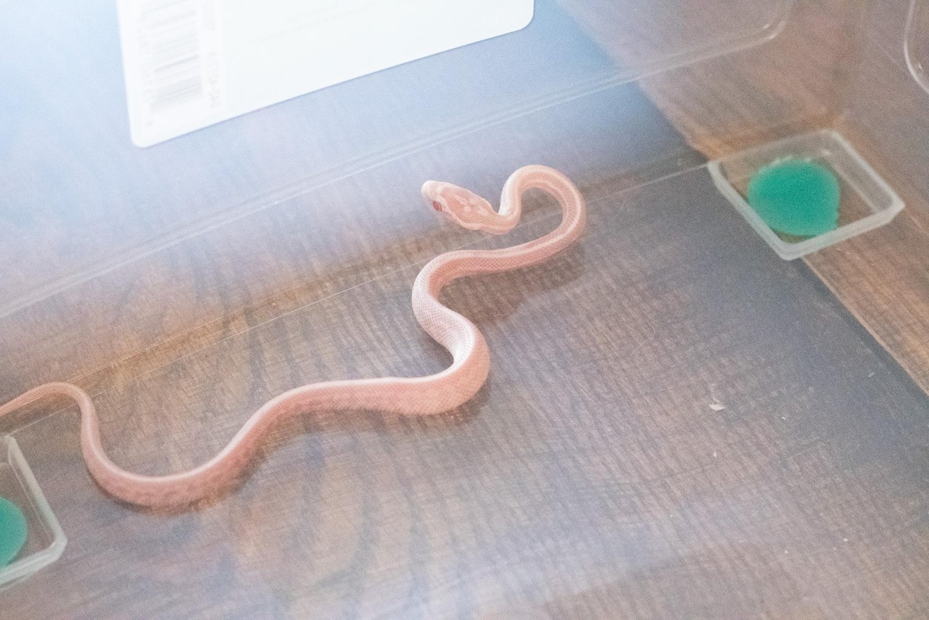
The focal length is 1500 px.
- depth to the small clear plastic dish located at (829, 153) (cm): 32.4
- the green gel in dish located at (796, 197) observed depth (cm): 31.6
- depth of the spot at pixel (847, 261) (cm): 30.3
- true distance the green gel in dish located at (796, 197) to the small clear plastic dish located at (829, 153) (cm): 1.6
